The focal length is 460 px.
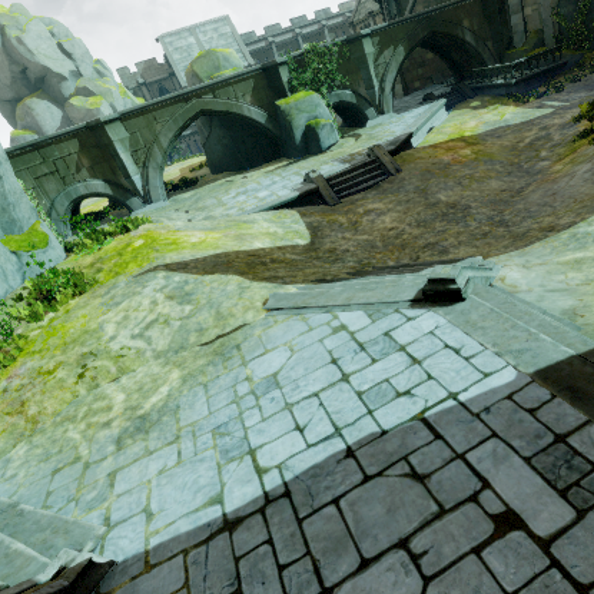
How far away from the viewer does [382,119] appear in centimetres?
2704

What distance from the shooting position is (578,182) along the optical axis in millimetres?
11687

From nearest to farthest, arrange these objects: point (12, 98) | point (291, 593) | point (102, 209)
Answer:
point (291, 593)
point (102, 209)
point (12, 98)

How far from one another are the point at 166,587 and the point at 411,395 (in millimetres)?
3306

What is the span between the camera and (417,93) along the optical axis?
33.6 m

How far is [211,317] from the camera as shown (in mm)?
9823

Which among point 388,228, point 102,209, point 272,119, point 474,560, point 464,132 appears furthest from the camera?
point 102,209

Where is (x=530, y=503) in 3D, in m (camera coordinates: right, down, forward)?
(2.14, 1.88, 3.98)

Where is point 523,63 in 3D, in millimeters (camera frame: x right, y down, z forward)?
(13023, -13421, 24334)

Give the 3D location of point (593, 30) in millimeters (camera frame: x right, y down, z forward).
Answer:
(17827, -16039, 24857)

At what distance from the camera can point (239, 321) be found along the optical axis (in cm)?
950

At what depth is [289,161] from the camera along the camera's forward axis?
2508 cm

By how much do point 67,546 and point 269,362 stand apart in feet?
11.3

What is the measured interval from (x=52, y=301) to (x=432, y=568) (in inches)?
423

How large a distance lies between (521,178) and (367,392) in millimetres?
12937

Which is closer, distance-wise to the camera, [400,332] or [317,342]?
[400,332]

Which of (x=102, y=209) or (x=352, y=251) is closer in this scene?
(x=352, y=251)

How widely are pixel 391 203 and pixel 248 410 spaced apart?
10.9m

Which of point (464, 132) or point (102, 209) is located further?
point (102, 209)

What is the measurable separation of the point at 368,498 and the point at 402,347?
2.55 metres

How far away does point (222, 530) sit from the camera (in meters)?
5.16

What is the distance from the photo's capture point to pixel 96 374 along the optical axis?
9.56 meters

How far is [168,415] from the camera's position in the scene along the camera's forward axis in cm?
753
